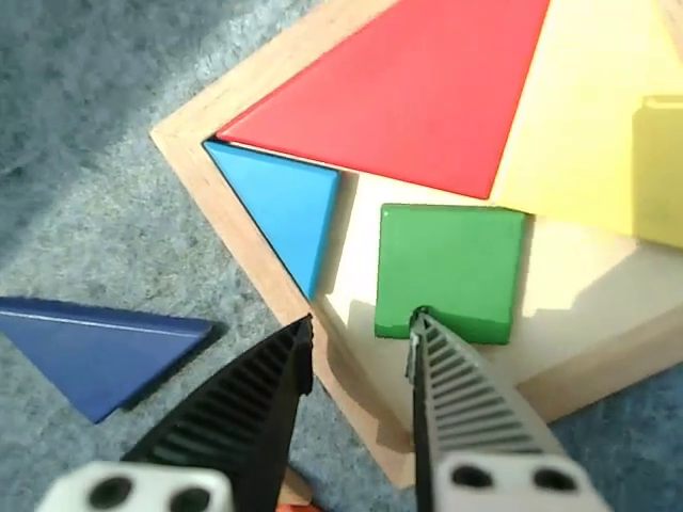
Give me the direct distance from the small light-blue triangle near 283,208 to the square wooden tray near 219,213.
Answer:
I get 1.7 cm.
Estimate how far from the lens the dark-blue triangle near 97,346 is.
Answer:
Roughly 13.6 cm.
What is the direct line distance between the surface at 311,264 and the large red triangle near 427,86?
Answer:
That's roughly 5.1 cm.
